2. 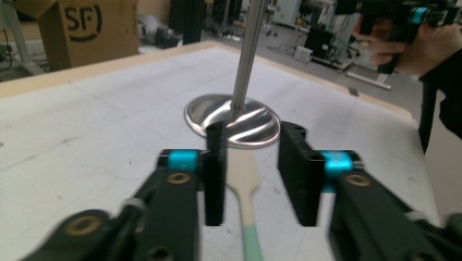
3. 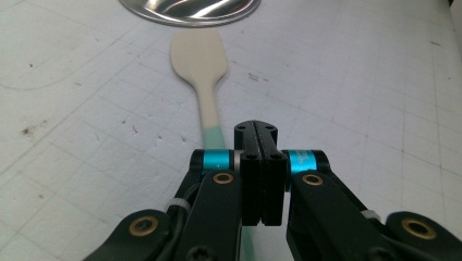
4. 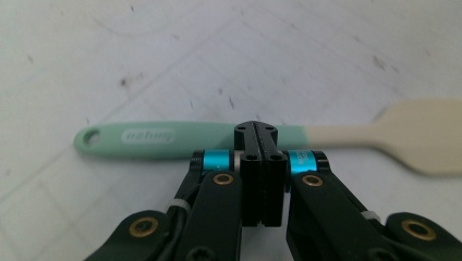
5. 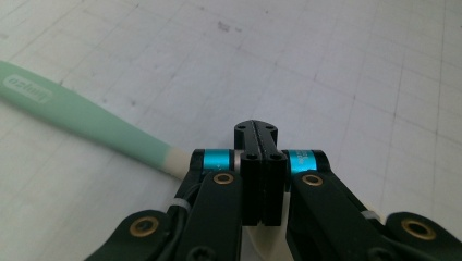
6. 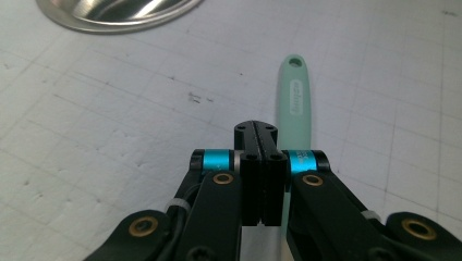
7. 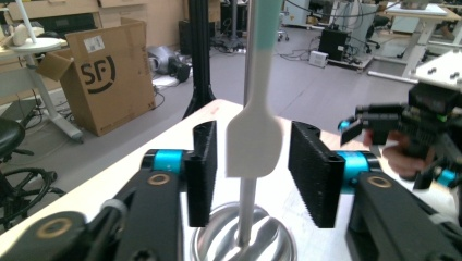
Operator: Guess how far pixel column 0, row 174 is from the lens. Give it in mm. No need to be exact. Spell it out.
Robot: nine hundred seventy-two millimetres
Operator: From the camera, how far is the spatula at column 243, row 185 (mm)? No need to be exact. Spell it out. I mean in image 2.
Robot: two hundred forty-eight millimetres
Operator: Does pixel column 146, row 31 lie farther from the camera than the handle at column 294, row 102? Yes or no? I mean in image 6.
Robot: yes
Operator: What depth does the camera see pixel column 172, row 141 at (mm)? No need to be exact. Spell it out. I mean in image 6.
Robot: one hundred twenty-eight millimetres
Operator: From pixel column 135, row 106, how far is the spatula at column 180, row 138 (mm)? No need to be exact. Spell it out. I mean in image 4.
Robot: thirty-six millimetres
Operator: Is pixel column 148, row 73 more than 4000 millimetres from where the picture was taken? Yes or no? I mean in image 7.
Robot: no
